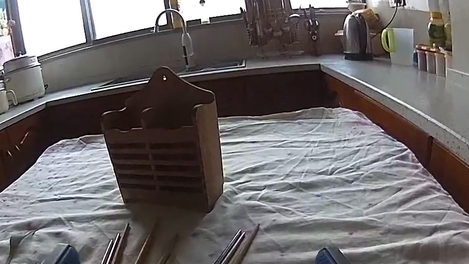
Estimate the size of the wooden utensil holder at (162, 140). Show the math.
Physical span ≈ 19.0 cm
Opposite edges: (154, 72), (168, 205)
Span in the image = √((168 - 154)² + (205 - 72)²) = 134 px
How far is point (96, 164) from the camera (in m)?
0.644
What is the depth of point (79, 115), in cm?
157.3
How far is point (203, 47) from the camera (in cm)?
187.6
